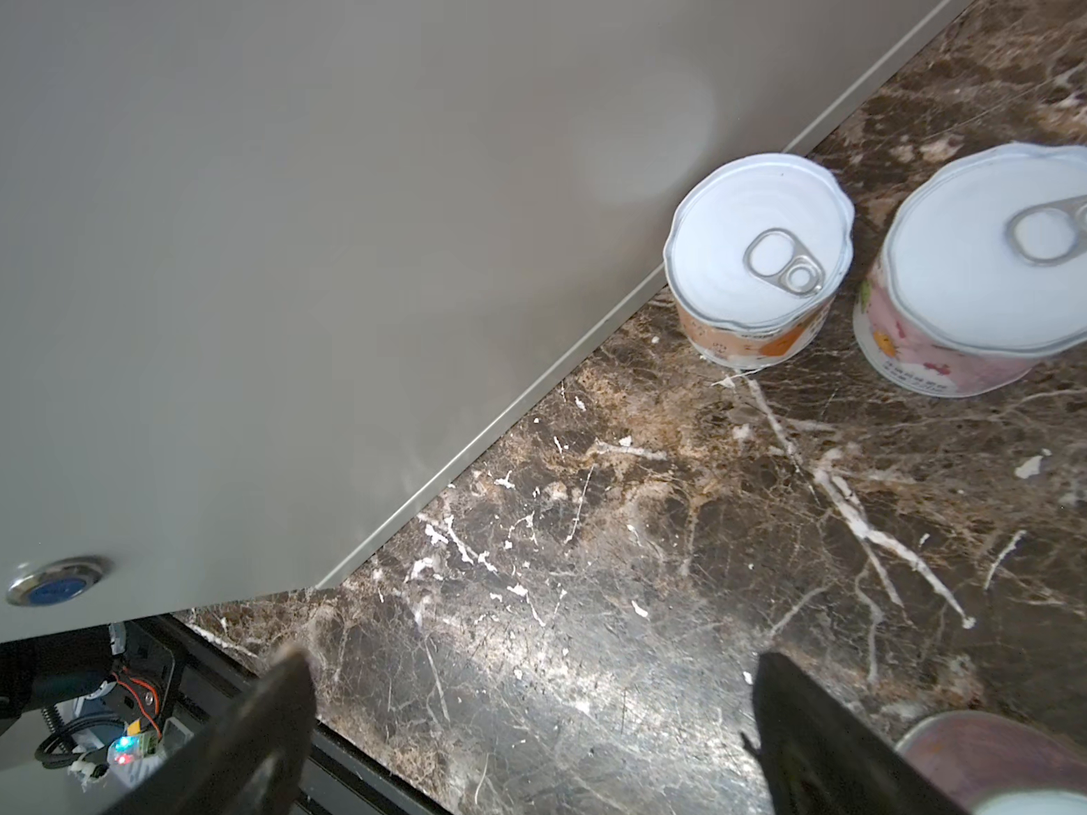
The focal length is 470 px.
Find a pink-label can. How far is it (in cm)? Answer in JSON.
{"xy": [1023, 261], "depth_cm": 16.4}
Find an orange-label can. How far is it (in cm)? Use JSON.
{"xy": [760, 254], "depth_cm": 20.0}
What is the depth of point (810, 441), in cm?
23.3
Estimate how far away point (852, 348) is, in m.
0.233
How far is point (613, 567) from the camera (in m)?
0.263
